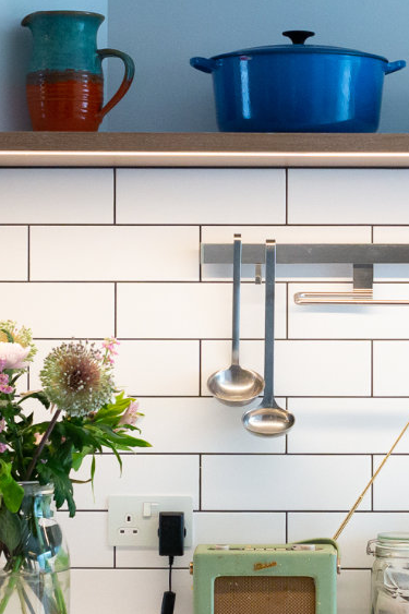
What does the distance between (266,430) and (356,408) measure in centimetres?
17

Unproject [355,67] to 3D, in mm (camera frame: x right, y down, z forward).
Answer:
(221, -353, 1565)

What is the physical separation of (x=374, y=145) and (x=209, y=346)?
456 mm

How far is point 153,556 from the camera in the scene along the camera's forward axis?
1.76 meters

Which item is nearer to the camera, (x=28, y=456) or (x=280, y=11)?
(x=28, y=456)

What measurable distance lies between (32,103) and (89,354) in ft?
1.40

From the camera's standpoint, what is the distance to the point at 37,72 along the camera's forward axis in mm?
1564

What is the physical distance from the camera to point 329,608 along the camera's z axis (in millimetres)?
1619

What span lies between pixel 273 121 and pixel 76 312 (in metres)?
0.48

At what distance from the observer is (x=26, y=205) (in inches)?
70.0

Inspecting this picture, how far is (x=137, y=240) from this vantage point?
1.79 m

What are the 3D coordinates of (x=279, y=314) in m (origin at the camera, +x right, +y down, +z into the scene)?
(0.13, 0.01, 1.80)

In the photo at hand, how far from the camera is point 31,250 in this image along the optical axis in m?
1.78

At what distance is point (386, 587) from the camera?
5.50 ft

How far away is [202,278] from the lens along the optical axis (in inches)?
70.4

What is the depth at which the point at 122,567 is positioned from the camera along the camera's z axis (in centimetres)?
176

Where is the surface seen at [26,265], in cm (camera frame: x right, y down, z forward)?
(-30, -7, 178)

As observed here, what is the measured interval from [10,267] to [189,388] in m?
0.37

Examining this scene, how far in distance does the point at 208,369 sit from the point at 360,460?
11.9 inches
